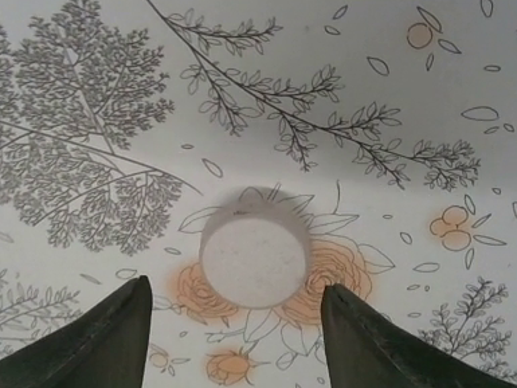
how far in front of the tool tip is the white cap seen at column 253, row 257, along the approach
28 mm
